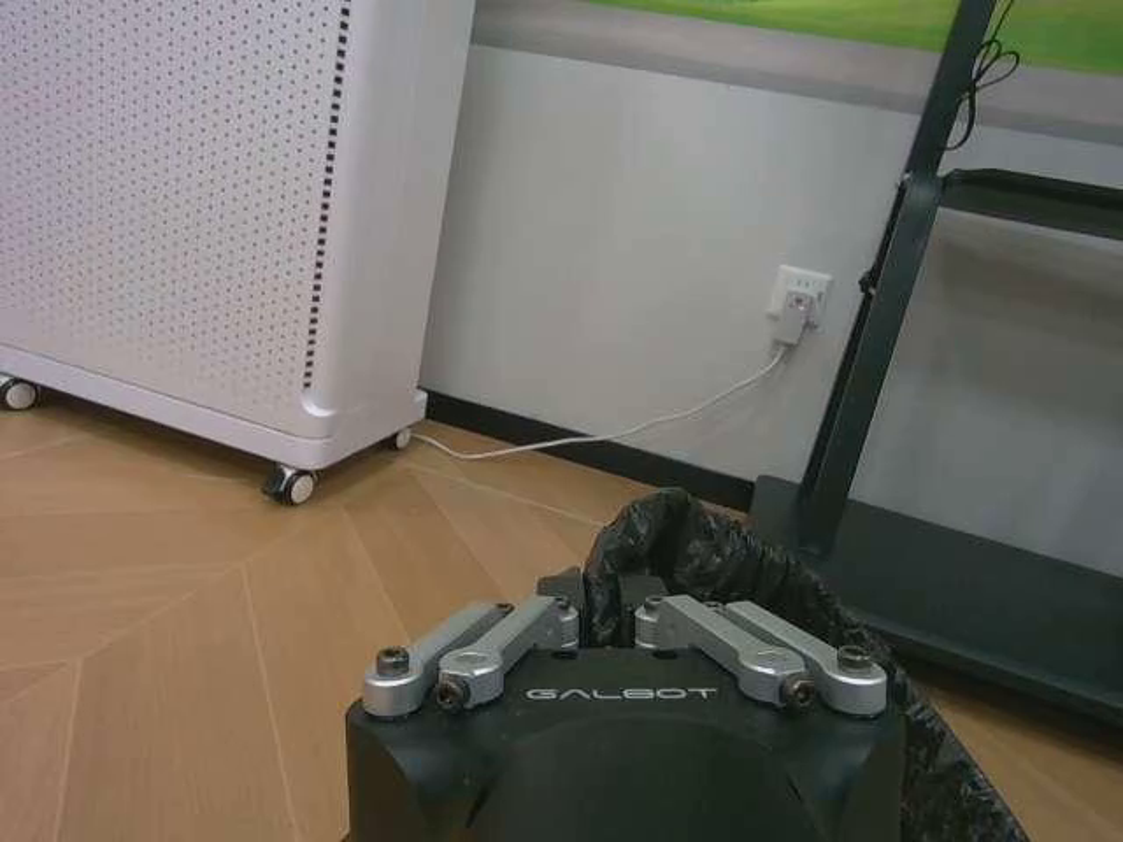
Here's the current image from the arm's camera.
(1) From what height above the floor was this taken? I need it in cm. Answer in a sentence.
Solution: It's 45.1cm up.
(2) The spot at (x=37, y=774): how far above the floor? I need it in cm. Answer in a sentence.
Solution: Its height is 0.0cm.
